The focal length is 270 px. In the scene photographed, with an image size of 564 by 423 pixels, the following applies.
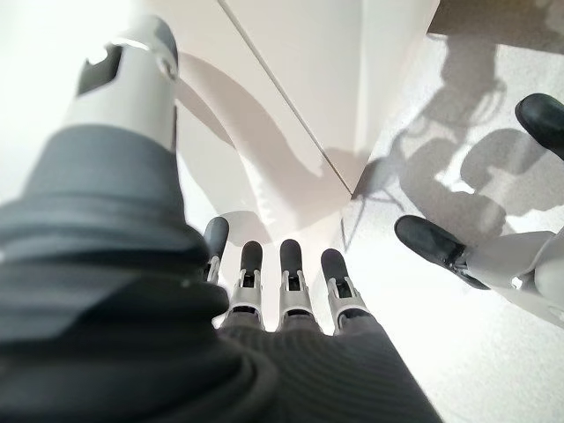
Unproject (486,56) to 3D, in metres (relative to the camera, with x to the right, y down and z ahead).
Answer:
(0.437, -0.269, 0.534)

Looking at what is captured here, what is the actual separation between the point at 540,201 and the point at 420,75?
0.314 metres

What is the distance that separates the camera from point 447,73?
55.1cm

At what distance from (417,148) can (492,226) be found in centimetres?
19.0

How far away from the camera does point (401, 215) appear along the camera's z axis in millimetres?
546

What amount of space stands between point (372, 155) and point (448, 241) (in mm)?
211

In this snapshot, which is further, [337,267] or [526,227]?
[526,227]

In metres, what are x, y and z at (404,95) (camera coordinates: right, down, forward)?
(0.296, -0.208, 0.570)

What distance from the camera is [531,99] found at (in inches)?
19.21

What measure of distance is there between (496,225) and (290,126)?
500 mm

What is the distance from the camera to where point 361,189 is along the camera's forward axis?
57.5 centimetres

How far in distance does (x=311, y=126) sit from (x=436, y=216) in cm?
41.5

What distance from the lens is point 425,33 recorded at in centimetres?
49.7

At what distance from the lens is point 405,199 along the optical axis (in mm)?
546

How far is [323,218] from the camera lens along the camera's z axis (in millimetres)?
424

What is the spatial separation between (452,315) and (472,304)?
0.128 feet

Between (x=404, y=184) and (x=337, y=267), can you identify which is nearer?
(x=337, y=267)

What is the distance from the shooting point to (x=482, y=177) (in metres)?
0.512

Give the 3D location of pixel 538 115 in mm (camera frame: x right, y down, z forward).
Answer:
(477, -139, 472)

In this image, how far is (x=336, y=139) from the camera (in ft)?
1.047

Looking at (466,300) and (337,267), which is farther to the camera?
(466,300)
